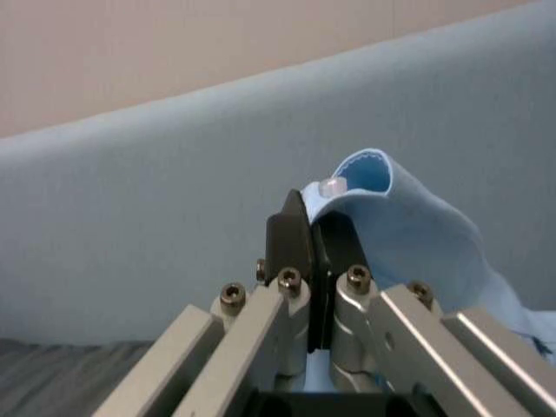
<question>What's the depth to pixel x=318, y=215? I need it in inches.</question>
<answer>roughly 4.8 in</answer>
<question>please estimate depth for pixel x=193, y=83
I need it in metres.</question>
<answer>roughly 0.568 m</answer>
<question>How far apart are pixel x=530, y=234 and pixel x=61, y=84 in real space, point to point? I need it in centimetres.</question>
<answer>roughly 90.1 cm</answer>
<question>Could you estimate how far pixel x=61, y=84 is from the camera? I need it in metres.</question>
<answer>roughly 0.616 m</answer>
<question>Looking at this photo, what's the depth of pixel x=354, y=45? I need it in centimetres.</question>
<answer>roughly 49.9 cm</answer>
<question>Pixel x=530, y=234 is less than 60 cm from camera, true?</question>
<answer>yes</answer>
